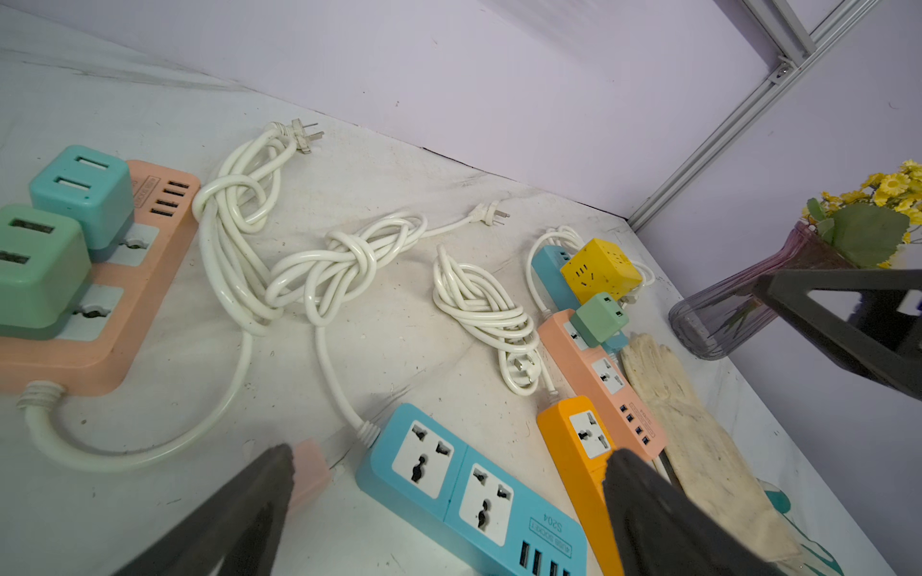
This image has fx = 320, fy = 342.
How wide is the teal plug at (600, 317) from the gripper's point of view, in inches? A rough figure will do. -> 2
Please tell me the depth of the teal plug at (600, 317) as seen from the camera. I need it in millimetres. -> 351
